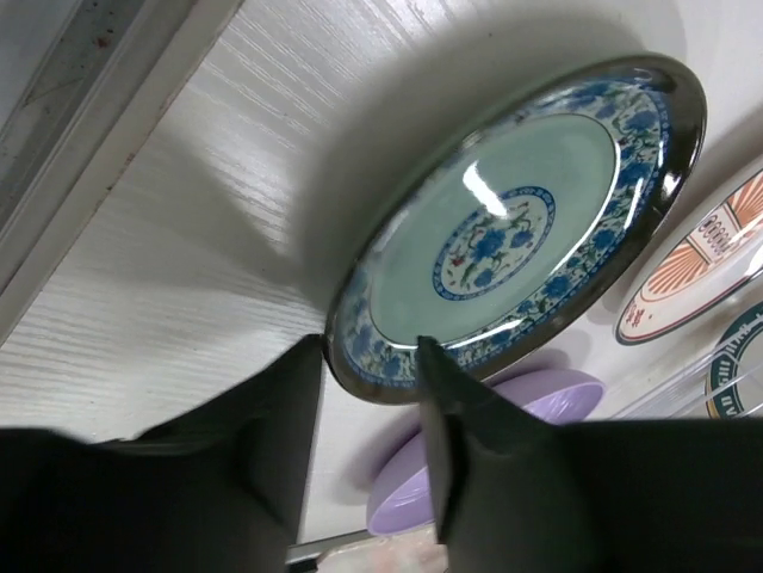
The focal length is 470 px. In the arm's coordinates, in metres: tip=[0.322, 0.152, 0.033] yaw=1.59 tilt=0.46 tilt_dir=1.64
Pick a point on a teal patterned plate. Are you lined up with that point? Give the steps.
Teal patterned plate: pixel (512, 221)
Spot straight below the gripper: (354, 321)
Error right in the image ≈ 0.065 m
Error up in the image ≈ 0.014 m
Image right, in the arm's axes = (cos(yaw), sin(yaw)) = (cos(1.59), sin(1.59)) = (-0.019, 1.000)
Image up, in the arm's axes = (-sin(yaw), cos(yaw)) = (-1.000, -0.019)
Move = error right × image right + error up × image up = 0.065 × (-0.019, 1.000) + 0.014 × (-1.000, -0.019) = (-0.015, 0.065) m
Target = tip + move = (0.322, 0.152) + (-0.015, 0.065) = (0.307, 0.217) m
Length of the move = √((-0.015)² + 0.065²) = 0.067 m
Lined up (within 0.02 m)? 0.067 ≥ 0.02, so no
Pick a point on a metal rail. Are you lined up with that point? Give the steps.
Metal rail: pixel (72, 155)
Spot straight below the gripper: (354, 321)
Error right in the image ≈ -0.052 m
Error up in the image ≈ 0.072 m
Image right, in the arm's axes = (cos(yaw), sin(yaw)) = (cos(1.59), sin(1.59)) = (-0.019, 1.000)
Image up, in the arm's axes = (-sin(yaw), cos(yaw)) = (-1.000, -0.019)
Move = error right × image right + error up × image up = -0.052 × (-0.019, 1.000) + 0.072 × (-1.000, -0.019) = (-0.071, -0.053) m
Target = tip + move = (0.322, 0.152) + (-0.071, -0.053) = (0.251, 0.099) m
Length of the move = √((-0.071)² + (-0.053)²) = 0.089 m
Lined up (within 0.02 m)? 0.089 ≥ 0.02, so no
